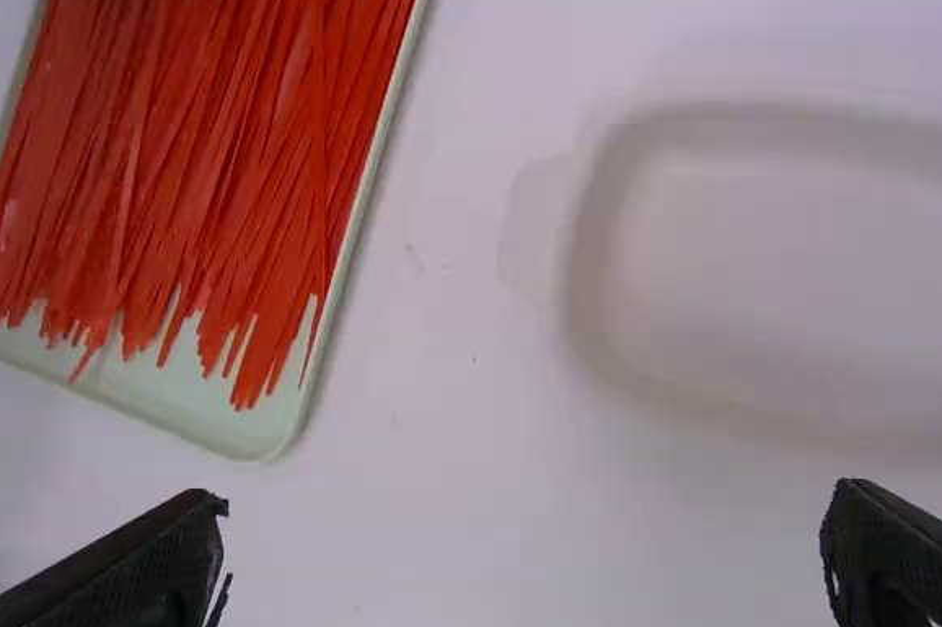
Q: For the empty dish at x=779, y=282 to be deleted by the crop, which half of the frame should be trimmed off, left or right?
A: Right.
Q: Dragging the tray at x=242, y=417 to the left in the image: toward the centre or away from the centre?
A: Away from the centre.
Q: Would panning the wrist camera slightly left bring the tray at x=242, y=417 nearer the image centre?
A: Yes.
